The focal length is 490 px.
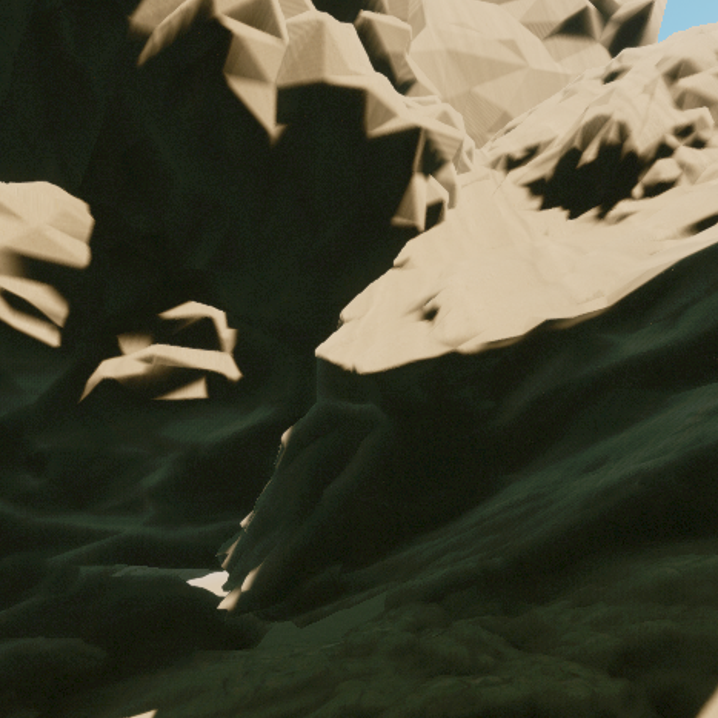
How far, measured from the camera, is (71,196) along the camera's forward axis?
9939 mm

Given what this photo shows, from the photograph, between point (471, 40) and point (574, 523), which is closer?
point (574, 523)

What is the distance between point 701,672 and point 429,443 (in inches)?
213

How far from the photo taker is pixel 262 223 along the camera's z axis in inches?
433

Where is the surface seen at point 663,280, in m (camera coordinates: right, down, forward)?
(2.94, -0.77, 4.93)

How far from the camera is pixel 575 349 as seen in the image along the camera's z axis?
587cm

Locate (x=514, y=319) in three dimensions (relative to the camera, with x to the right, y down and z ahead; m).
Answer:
(1.74, -0.46, 5.68)

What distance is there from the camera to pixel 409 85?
1594 centimetres

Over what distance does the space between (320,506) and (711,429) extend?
9.46 metres

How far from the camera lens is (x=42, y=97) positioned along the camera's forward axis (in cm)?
1011

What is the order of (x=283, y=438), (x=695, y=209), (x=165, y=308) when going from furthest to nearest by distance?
(x=165, y=308) > (x=283, y=438) > (x=695, y=209)

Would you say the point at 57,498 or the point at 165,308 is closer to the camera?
the point at 165,308

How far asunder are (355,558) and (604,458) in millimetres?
4930

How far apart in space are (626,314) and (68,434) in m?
11.2

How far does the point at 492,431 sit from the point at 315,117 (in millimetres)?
7637

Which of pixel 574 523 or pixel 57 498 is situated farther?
pixel 574 523

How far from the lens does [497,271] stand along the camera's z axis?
7.70 meters

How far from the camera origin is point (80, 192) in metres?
10.2

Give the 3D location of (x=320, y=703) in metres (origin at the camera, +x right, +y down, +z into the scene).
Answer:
(-0.80, 6.87, 10.02)

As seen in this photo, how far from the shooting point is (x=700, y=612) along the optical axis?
29.1 ft

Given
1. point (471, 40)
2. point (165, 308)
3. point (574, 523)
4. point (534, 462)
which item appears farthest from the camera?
point (471, 40)

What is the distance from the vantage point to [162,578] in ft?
55.3

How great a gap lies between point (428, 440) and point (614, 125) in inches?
341
